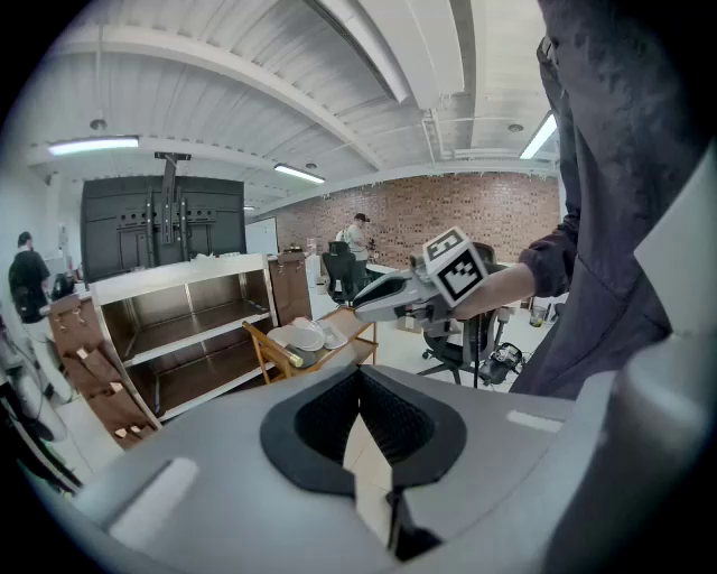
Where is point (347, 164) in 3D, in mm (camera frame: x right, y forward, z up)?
(-253, 3180, 2592)

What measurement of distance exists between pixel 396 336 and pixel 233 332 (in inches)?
65.80

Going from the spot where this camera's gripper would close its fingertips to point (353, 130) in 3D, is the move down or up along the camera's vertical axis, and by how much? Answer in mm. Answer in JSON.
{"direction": "up", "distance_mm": 2425}

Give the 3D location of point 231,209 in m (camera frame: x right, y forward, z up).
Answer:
(-0.984, 1.049, 0.580)

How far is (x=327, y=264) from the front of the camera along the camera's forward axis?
90.70 inches

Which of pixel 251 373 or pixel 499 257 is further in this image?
pixel 499 257

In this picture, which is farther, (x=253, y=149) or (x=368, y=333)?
(x=253, y=149)

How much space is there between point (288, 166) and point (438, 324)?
341.4 centimetres

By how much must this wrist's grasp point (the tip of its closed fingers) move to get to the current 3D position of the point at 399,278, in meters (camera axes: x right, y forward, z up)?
(0.055, 0.153, 0.063)

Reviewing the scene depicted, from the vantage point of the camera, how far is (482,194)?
2526 mm

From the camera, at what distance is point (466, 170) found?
251.1cm

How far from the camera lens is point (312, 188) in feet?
14.192

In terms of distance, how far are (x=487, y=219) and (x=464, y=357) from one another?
2.908 meters

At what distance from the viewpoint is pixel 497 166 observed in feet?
7.131

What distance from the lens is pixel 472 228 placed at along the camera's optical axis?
2.738m

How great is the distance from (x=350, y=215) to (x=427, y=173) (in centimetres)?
196.6

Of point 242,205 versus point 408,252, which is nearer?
point 242,205

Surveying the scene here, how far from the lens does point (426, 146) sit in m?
2.360

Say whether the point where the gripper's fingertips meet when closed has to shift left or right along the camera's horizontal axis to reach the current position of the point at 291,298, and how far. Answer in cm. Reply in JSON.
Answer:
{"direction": "left", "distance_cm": 40.2}

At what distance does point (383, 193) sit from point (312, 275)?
2.743 meters

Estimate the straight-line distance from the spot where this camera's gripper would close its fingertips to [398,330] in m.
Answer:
2.134

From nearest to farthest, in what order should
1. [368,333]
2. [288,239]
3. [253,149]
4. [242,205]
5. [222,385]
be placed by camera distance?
[222,385]
[242,205]
[368,333]
[253,149]
[288,239]

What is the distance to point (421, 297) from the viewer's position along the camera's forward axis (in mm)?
217

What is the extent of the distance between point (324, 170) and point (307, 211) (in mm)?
1377

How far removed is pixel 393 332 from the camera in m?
2.061

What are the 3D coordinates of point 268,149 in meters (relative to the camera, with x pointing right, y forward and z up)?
(-1.664, 2.367, 2.463)

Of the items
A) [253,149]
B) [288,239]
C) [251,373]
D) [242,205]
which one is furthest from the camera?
[288,239]
